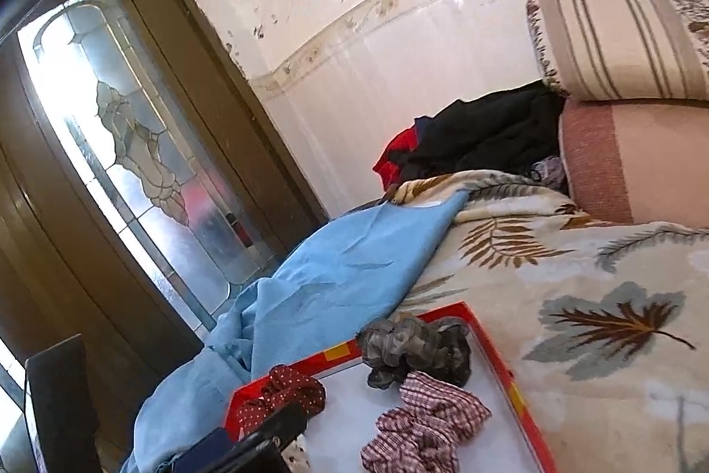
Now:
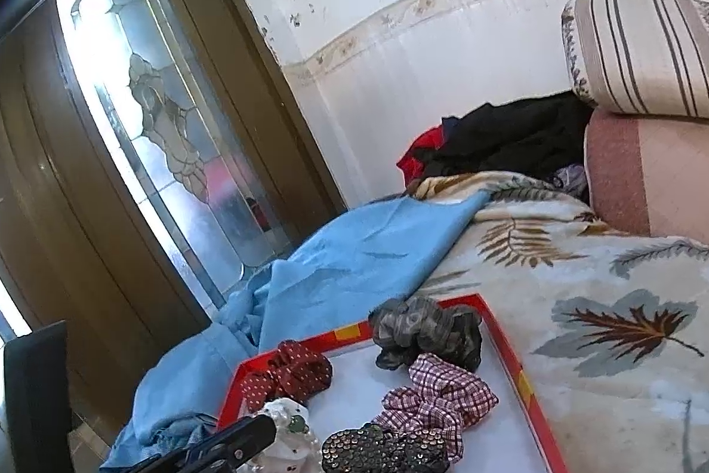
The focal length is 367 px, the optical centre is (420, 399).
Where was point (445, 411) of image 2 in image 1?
[438, 431]
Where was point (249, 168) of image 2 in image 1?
[226, 185]
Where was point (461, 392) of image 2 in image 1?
[452, 409]
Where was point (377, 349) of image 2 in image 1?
[367, 369]
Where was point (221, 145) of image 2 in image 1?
[196, 165]
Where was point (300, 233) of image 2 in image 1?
[283, 245]
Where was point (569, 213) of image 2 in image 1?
[550, 207]
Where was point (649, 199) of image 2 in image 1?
[629, 186]
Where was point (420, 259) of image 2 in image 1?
[404, 268]
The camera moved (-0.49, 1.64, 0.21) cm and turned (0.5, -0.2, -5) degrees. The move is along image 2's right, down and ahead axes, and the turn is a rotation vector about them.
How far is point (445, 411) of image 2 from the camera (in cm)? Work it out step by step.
Same point in image 1: (438, 431)
Lens distortion: small
Corrected for the turn = (438, 431) rotated by (-0.5, 0.2, 5) degrees = (436, 436)
Disparity in y = 436 - 411 = 25 px
Pixels from centre = 436 - 399 = 37 px
Depth = (focal length * move down - pixels from centre * move ahead) / disparity = (367 * 1.64 - 37 * 0.21) / 25 = (601.88 - 7.77) / 25 = 594.11 / 25 = 23.8 cm
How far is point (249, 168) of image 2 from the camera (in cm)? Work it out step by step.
Same point in image 1: (226, 185)
Lens distortion: too large to triangulate
Depth ~ 84.8 cm
